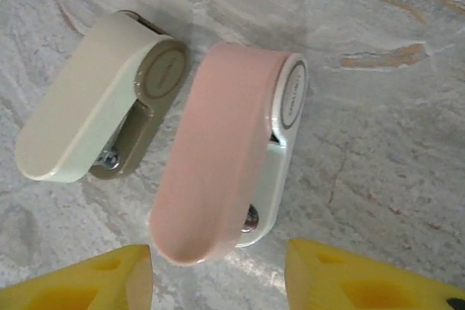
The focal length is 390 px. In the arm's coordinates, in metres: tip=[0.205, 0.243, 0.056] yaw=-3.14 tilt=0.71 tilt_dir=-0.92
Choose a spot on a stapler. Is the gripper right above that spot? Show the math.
Stapler: at (96, 122)
Where the gripper would land: (226, 255)
Offset right in the picture ~ -0.047 m
Offset up in the picture ~ 0.036 m
Picture right, in the arm's axes = (cos(yaw), sin(yaw)) = (cos(-3.14), sin(-3.14)) = (-1.000, -0.002)
Picture up, in the arm's axes = (-sin(yaw), cos(yaw)) = (0.002, -1.000)
Move = offset right * picture right + offset up * picture up = -0.047 * (-1.000, -0.002) + 0.036 * (0.002, -1.000) = (0.047, -0.036) m
New position = tip + move = (0.205, 0.243) + (0.047, -0.036) = (0.252, 0.207) m
Length of the move = sqrt(0.047**2 + (-0.036)**2) = 0.059 m
Lined up (within 0.02 m)? 0.059 >= 0.02, so no
